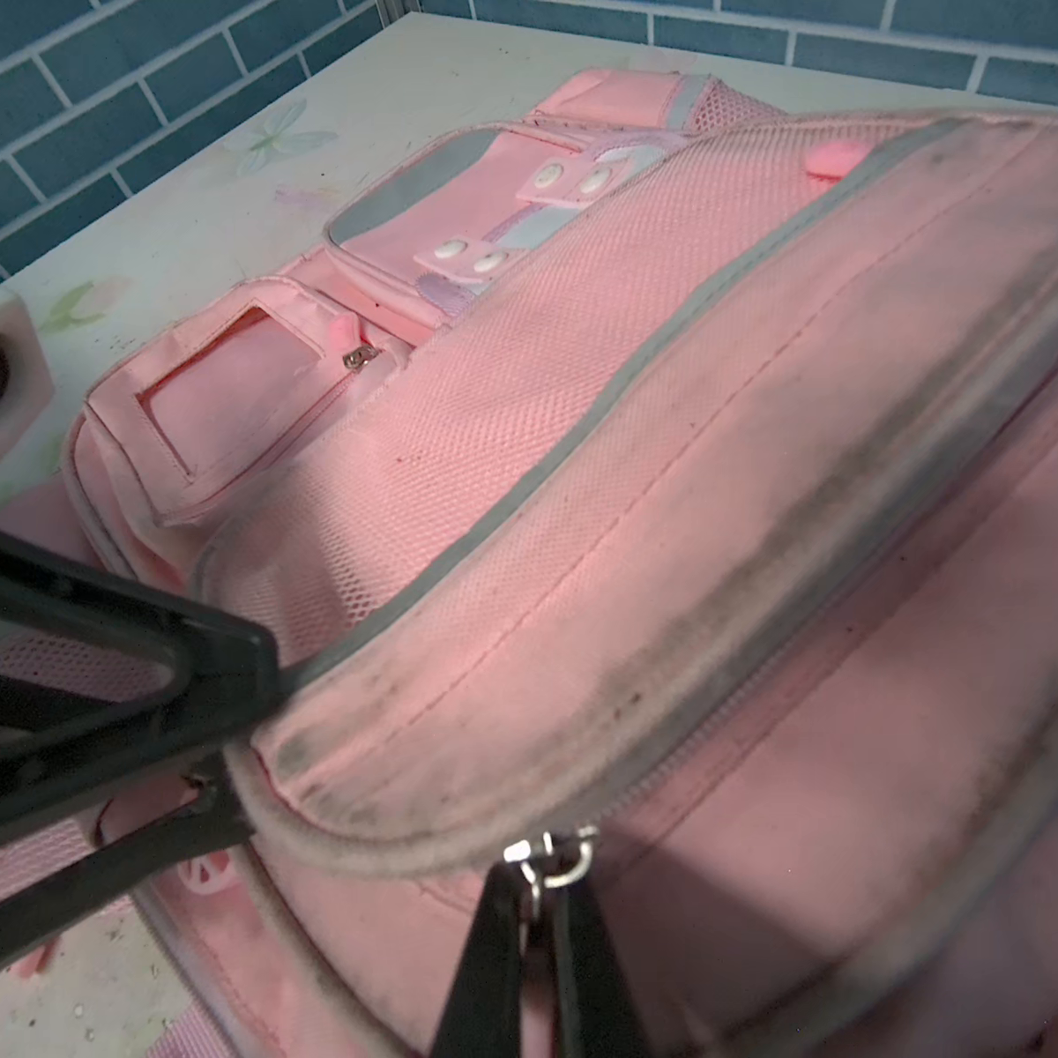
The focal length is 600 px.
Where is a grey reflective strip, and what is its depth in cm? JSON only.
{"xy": [459, 152], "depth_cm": 31.4}
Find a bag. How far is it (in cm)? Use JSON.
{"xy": [724, 465], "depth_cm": 10.4}
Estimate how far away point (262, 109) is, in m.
0.601
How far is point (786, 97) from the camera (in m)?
0.391
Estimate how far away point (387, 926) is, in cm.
10.8
